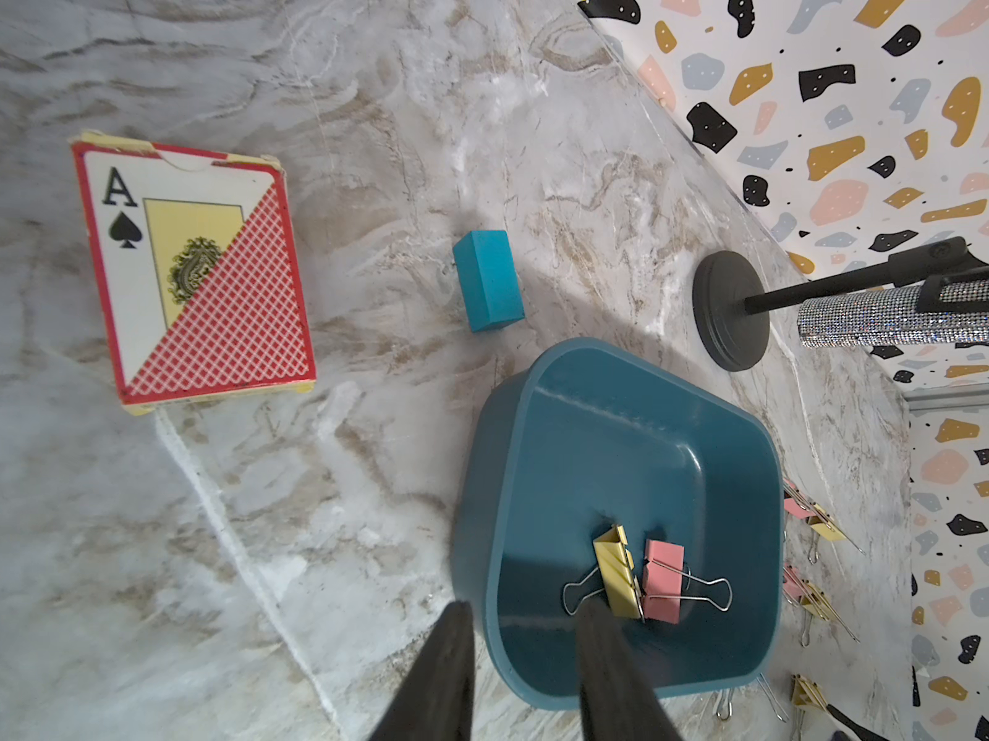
1. If a horizontal line swept up the image from its bottom edge, which would it touch first, the yellow binder clip or the small teal block near column 490, row 279?
The yellow binder clip
2. If the image is read out row by row starting from the top, is the yellow binder clip reached after the small teal block near column 490, row 279?
Yes
